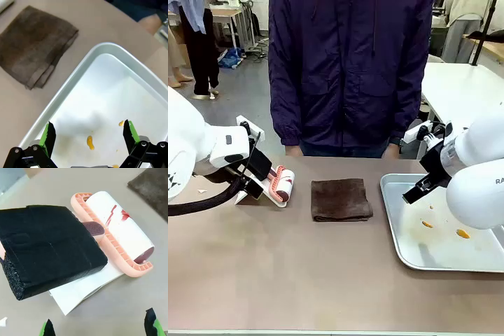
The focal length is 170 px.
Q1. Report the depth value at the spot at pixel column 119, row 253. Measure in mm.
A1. 179 mm

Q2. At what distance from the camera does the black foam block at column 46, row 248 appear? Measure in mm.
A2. 122 mm

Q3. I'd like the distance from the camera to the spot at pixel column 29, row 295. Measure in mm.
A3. 104 mm

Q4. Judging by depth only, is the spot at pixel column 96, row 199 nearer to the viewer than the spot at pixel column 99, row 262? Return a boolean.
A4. false

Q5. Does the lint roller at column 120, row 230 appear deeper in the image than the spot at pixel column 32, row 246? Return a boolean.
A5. true

